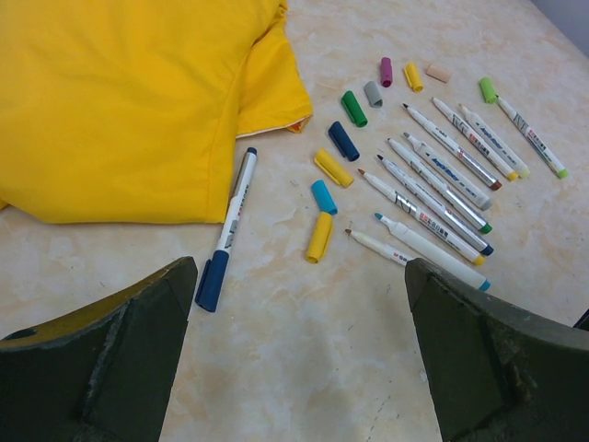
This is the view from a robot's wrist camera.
Compute the lateral displacement of the pen at (213, 273) from the center of the fingertips. In centimeters, please.
5.8 cm left
What depth does the camera see the pen at (213, 273) at? In centimeters, please.
23.9 cm
